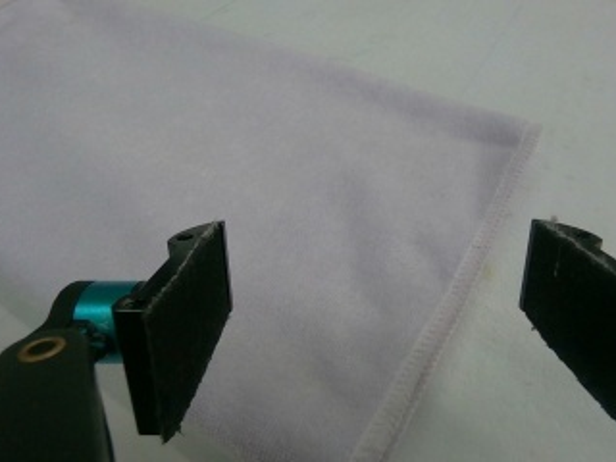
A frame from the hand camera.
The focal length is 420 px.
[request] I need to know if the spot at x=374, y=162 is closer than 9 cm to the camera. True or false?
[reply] False.
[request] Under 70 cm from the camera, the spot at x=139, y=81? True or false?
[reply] True.
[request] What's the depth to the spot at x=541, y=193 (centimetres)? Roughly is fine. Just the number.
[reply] 19
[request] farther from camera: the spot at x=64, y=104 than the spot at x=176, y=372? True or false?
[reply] True.
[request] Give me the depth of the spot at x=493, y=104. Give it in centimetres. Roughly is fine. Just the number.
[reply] 23
